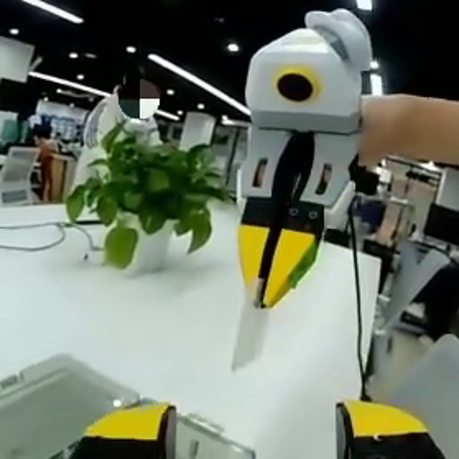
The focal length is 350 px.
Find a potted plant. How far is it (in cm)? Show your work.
Position in the image: (152, 193)
Opposite edges: (110, 265), (179, 149)
Size in the image = sqrt((179 - 110)^2 + (265 - 149)^2) = 135 px
True size ≈ 27.5 cm
Distance = focal length * true size / size in the image = 350 * 27.5 / 135 = 71.3 cm
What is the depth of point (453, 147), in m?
0.288
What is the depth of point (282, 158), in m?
0.234
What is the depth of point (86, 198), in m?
0.643
